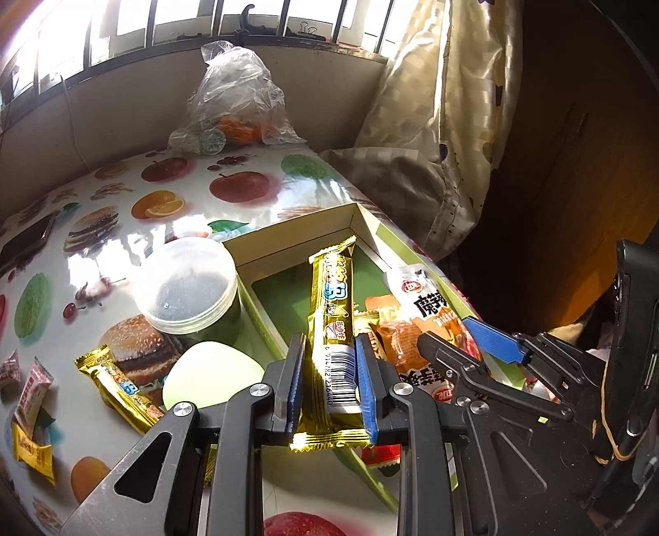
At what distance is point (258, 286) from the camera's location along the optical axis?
21.0cm

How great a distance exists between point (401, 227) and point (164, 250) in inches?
20.19

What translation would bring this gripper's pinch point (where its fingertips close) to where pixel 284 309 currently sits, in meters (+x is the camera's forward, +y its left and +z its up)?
(0.071, 0.034, 0.008)

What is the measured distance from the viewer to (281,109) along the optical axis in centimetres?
33.5

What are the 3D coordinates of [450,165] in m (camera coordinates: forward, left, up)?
(0.471, -0.270, 0.245)

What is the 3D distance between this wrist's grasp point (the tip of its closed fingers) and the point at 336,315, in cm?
1.9

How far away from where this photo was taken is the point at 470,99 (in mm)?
404

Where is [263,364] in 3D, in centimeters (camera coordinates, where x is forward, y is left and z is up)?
(17.1, 4.6, -6.3)

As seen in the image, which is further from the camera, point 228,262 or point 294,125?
point 294,125

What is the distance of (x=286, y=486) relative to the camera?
11.9cm

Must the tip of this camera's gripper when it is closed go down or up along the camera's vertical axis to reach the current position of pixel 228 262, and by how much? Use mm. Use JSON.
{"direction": "up", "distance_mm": 44}

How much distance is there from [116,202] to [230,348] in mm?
320

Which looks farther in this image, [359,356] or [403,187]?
[403,187]

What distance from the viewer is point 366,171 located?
551 mm

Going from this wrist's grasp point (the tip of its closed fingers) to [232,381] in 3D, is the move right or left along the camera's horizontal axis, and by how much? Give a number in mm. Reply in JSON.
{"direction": "left", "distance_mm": 43}

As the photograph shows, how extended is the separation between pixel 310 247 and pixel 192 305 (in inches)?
5.66

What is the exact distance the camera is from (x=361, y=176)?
557 mm

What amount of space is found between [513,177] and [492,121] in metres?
0.219

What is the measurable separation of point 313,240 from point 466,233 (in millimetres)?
446

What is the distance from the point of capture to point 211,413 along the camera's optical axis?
68 millimetres

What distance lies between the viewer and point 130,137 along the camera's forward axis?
1.111ft

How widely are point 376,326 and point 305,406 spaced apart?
0.350ft

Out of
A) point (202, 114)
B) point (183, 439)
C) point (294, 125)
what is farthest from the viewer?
point (294, 125)

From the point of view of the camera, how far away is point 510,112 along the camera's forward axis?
372mm

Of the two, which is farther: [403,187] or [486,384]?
[403,187]

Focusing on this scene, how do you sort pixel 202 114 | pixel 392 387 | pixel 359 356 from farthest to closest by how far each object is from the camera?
pixel 202 114 > pixel 359 356 > pixel 392 387

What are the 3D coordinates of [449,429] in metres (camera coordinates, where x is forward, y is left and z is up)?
(0.062, -0.038, -0.047)
